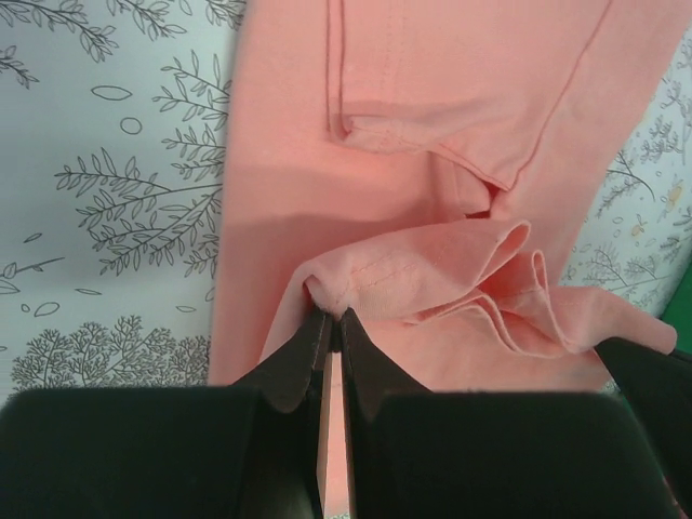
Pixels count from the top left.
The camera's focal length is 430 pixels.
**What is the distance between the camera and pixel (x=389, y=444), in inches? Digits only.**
1.3

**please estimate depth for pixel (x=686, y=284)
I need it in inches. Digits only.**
14.5

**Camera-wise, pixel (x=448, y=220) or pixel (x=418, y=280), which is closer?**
pixel (x=418, y=280)

